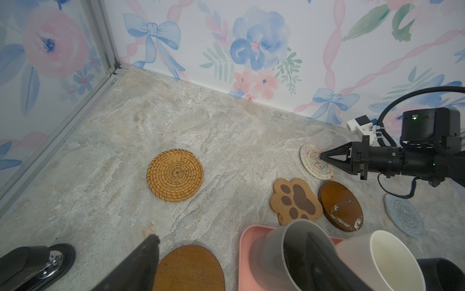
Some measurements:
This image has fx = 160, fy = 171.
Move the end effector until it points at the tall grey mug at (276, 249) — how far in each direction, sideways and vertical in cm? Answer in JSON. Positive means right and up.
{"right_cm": 5.8, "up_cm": -10.6}
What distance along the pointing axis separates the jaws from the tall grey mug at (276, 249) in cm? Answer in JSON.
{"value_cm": 6.4}
